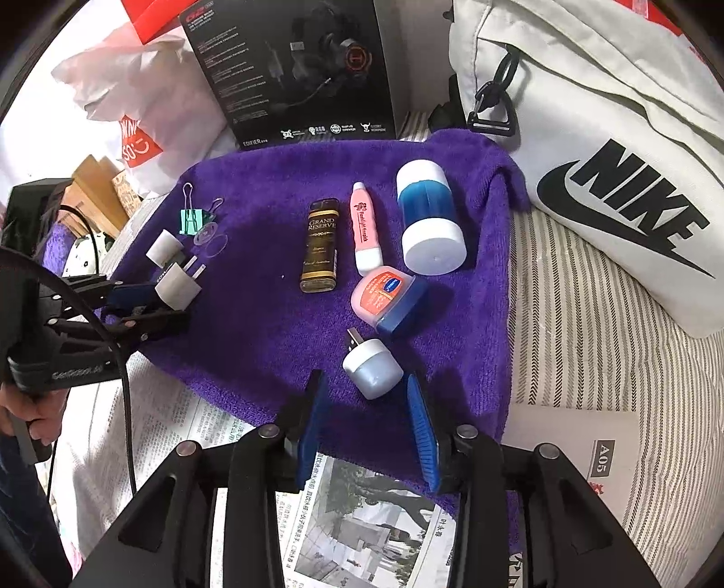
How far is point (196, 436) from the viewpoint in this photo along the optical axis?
0.477 ft

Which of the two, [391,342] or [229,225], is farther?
[229,225]

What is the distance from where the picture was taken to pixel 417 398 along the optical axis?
0.327 ft

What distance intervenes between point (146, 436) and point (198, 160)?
0.334 metres

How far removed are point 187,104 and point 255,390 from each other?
1.099ft

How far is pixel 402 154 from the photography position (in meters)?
0.191

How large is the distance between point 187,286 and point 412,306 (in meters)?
0.167

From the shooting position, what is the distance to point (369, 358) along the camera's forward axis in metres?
0.125

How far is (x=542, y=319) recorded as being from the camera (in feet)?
0.474

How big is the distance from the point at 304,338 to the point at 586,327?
0.579 feet

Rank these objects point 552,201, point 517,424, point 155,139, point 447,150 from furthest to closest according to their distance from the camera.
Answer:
point 155,139 > point 447,150 > point 552,201 > point 517,424

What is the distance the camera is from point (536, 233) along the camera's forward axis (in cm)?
17.3

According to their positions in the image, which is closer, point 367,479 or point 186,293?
point 367,479

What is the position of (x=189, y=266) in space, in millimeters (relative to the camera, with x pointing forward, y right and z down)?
(212, -161, -38)

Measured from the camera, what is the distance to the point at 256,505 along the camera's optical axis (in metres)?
0.048

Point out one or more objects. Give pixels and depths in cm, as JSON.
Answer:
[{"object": "dark bottle", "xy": [321, 244], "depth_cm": 17.9}, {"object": "small white USB adapter", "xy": [373, 367], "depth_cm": 12.4}, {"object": "pink tube", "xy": [364, 226], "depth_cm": 17.8}]

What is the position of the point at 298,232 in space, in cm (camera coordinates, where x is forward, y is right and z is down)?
(20.3, -5.3, -5.7)

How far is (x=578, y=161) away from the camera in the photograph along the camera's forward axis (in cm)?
11.3
